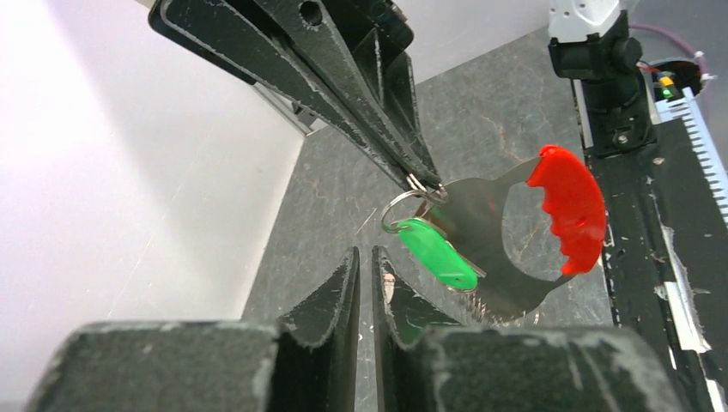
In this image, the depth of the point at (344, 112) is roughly 5.9 inches.
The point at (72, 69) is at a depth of 27.3 inches.
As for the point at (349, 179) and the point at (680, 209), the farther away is the point at (349, 179).
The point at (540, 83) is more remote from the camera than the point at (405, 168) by 19.8 inches.
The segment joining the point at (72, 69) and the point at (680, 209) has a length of 38.9 inches.
